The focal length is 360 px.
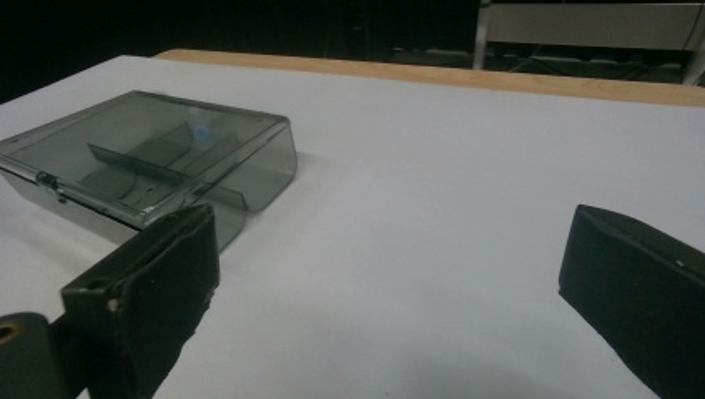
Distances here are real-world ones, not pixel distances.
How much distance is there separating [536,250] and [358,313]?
0.110 m

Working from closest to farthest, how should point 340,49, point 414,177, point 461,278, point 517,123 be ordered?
point 461,278
point 414,177
point 517,123
point 340,49

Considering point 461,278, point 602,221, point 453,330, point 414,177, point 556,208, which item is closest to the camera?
point 602,221

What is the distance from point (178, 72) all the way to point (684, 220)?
0.563 metres

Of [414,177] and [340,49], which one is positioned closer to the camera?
[414,177]

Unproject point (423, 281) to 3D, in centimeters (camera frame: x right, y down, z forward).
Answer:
(4.0, 4.5, 19.9)

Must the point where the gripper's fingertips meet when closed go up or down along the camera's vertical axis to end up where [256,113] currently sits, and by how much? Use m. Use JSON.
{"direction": "up", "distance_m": 0.073}

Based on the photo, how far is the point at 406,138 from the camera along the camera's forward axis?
1.027ft

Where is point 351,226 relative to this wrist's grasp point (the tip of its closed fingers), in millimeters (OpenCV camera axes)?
(-9, 9, 126)

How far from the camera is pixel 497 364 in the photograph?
161mm

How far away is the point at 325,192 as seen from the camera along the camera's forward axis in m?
0.268

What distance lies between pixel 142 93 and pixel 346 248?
23.9 cm

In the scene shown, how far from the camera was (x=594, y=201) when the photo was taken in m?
0.232

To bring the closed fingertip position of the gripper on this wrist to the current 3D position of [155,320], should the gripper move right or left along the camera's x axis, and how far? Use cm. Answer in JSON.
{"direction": "left", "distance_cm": 4.3}

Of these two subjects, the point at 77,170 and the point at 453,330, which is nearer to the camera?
the point at 453,330

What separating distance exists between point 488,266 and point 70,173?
0.314 metres

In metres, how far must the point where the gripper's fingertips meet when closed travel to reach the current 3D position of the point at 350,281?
0.100

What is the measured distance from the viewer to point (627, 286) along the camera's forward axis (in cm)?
7.3

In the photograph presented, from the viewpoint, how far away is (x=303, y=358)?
0.173m

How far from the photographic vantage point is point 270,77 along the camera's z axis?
1.494 ft

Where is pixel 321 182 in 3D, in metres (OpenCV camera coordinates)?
(-0.023, -0.014, 0.278)

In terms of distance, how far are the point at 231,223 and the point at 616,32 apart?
5.324 ft

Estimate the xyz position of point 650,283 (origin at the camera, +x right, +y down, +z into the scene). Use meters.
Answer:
(0.057, 0.016, 0.068)

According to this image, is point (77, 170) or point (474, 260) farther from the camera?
point (77, 170)

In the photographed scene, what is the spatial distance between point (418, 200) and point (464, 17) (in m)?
2.012

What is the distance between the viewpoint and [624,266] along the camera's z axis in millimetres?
73

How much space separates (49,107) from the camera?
45.6 cm
